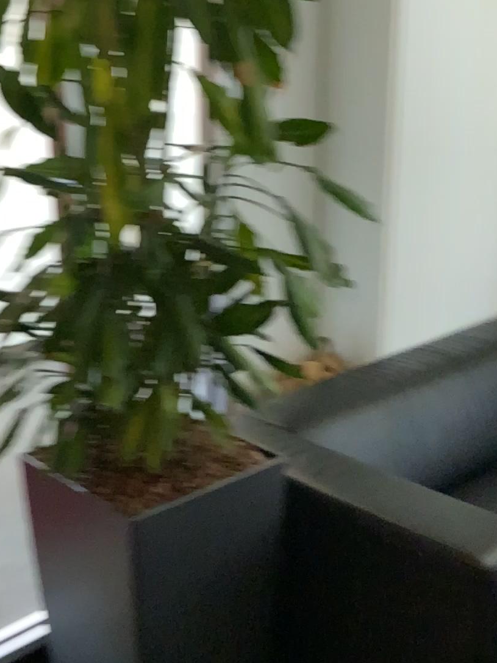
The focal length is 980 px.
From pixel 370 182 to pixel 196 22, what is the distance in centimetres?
136

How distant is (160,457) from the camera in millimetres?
1898

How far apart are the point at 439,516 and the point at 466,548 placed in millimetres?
121

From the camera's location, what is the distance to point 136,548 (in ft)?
5.94

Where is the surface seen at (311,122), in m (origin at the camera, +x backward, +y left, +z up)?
(-1.74, -0.11, 0.37)

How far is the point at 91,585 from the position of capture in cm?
196

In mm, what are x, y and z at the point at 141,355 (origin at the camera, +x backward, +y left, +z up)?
(-1689, 184, -43)

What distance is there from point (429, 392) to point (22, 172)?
4.49 ft

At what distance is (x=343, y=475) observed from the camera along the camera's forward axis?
2108 millimetres

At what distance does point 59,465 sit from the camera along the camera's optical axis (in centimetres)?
200

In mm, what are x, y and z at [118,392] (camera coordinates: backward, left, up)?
(-1733, 229, -109)

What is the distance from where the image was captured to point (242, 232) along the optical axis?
163cm

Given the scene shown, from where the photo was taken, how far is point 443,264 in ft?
9.75

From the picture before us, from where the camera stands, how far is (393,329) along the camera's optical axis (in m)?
2.89

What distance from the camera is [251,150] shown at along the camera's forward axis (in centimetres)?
165
